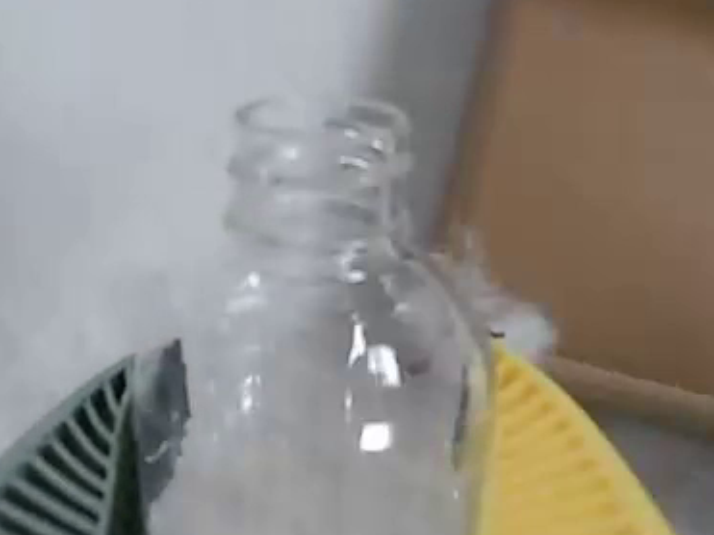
Prompt: Is it more than 0.44 metres from the camera to the spot at pixel (516, 56)? Write 1 for yes and 0 for no.
Response: 0

Prompt: Tell me the distance from the camera to the spot at pixel (131, 226). (in m) Number only.
Response: 0.263

Prompt: So how far away from us is the spot at pixel (491, 451) in this picture (m)? Number only.
Response: 0.135

Prompt: Estimate how far from the lens the spot at pixel (20, 247) is. (in m) Number only.
Response: 0.257

